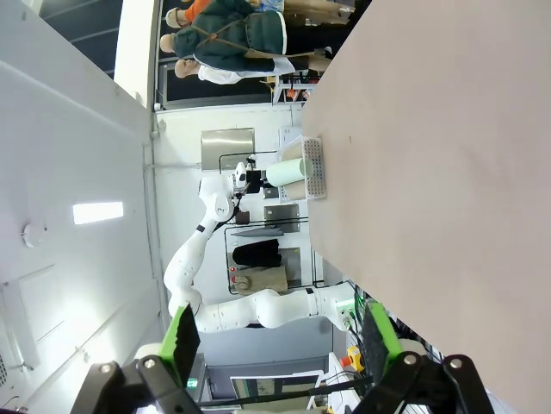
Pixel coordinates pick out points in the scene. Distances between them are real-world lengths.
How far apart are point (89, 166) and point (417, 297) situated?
110.77 inches

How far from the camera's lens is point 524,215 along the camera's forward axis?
232 millimetres

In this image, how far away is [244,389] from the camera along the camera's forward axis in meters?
1.14

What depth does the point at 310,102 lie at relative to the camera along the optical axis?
107.8cm

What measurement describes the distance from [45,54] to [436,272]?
100.24 inches

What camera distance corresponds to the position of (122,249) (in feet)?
10.16

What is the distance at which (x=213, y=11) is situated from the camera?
5.878 ft

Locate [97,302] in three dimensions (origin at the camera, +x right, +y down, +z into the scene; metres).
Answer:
(-1.605, 0.733, 2.417)

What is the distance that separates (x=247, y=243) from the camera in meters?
4.30

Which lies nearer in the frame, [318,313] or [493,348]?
[493,348]

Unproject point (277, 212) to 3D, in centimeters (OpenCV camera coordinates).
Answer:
(0.3, -10.3, 434.8)

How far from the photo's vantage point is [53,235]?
1.87 metres

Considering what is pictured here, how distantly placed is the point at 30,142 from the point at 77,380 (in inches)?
69.90

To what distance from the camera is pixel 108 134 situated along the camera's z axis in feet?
9.22

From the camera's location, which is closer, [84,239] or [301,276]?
[84,239]

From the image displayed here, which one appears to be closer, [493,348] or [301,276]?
[493,348]

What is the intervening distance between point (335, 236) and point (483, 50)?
723 mm

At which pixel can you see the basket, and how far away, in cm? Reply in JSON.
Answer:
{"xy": [317, 164], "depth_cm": 100.9}
